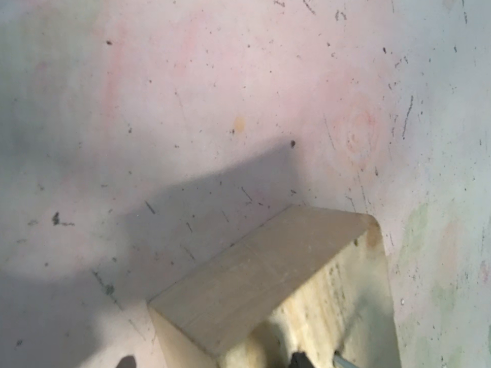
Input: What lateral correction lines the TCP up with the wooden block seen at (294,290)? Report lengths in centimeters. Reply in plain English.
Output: To be in line with the wooden block seen at (294,290), the fingertips should slide 2.3 centimeters right.
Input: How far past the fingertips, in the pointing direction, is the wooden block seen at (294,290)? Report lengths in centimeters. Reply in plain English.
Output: The forward offset of the wooden block seen at (294,290) from the gripper's fingertips along the approach axis is 0.8 centimeters.
